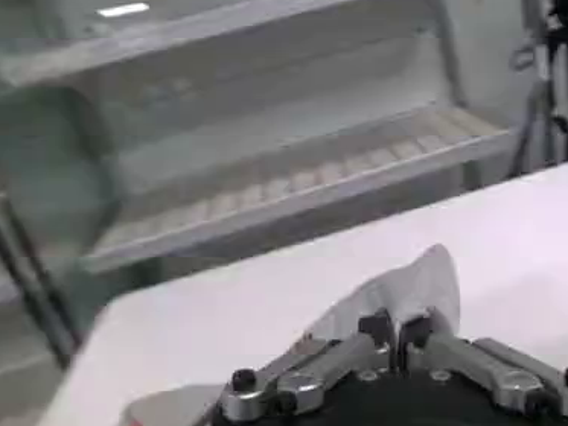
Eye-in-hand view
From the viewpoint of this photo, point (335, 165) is 113 cm away.
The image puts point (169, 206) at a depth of 120 cm.
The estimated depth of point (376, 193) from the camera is 136 cm.
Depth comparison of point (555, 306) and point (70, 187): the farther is point (70, 187).
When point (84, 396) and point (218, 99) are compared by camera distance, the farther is point (218, 99).
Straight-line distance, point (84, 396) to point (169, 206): 74 cm.
